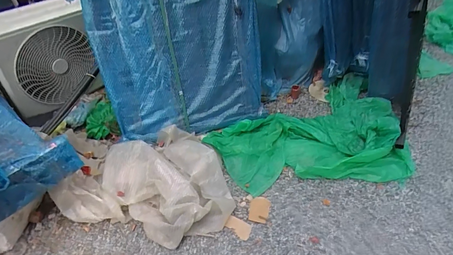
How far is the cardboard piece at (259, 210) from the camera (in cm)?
137.9
